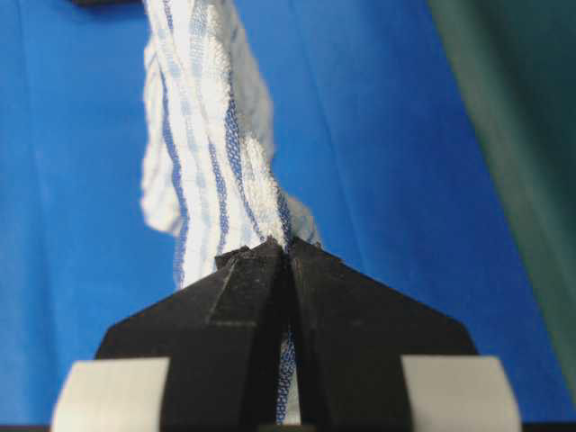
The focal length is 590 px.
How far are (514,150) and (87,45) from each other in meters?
0.398

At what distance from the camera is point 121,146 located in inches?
20.17

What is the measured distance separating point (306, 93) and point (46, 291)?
28.3cm

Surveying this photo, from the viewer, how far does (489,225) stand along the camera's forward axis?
0.523 metres

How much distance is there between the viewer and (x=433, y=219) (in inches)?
20.35

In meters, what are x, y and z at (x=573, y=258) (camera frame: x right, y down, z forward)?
(0.242, 0.029, 0.488)

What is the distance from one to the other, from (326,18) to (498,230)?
0.258m

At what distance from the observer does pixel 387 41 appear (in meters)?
0.567

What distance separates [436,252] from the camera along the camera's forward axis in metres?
0.504

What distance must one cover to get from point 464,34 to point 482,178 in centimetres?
14.0

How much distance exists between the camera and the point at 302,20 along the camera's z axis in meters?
0.564

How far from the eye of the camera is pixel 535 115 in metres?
0.498

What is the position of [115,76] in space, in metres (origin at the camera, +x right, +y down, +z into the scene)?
(-0.153, -0.134, 0.530)

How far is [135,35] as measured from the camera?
0.542 meters

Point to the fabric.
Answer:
(215,144)
